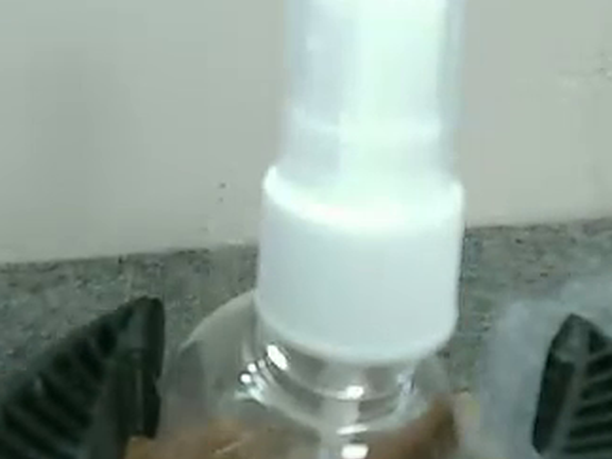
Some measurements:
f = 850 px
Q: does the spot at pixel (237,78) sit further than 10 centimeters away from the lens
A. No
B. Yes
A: B
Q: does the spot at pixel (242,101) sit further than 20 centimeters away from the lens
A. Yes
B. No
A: A
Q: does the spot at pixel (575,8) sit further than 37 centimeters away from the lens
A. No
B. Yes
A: A
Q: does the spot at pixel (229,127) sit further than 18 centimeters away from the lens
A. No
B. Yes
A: B
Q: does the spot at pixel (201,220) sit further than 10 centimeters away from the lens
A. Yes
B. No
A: A
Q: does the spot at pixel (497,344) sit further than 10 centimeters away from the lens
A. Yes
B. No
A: A
